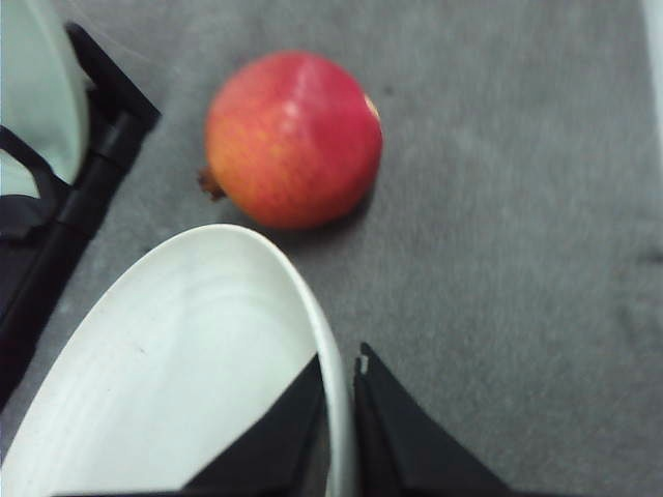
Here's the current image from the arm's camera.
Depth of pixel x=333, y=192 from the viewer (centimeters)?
I'd say 20.0 cm.

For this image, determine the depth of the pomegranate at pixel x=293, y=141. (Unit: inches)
The camera is 7.4 in from the pomegranate at pixel x=293, y=141.

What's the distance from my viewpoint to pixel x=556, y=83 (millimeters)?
Approximately 239 mm.

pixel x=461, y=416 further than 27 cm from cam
Nope.

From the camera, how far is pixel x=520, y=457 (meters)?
It's about 0.165 m away.

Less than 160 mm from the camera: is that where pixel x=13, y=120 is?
Nope.

